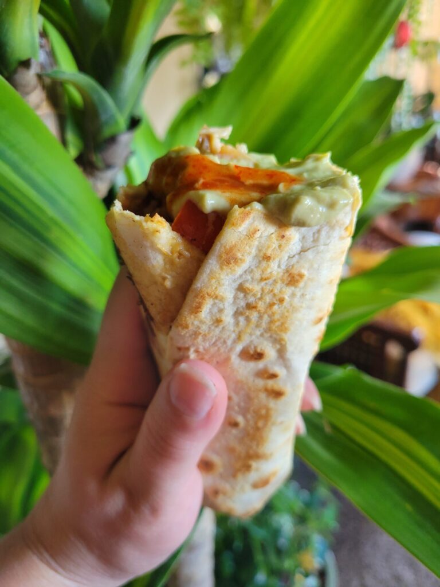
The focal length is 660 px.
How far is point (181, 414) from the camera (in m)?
0.258
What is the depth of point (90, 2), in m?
0.284
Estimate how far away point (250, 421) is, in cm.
31.3
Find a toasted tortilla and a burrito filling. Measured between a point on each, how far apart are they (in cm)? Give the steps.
Toasted tortilla: pixel (240, 328), depth ≈ 27.3 cm
Burrito filling: pixel (239, 185), depth ≈ 25.6 cm
Gap in the image plane ≈ 5.7 cm
Depth gap = 27.3 − 25.6 = 1.7 cm
Total distance = √(gap in the image plane² + depth gap²) = √(5.7² + 1.7²) = 5.9 cm
